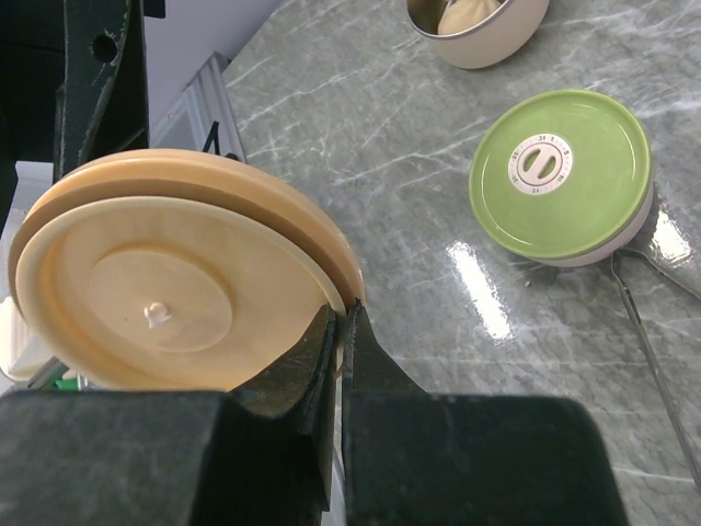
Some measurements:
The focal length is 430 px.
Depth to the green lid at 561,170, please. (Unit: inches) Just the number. 11.3
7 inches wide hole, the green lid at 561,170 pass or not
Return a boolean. true
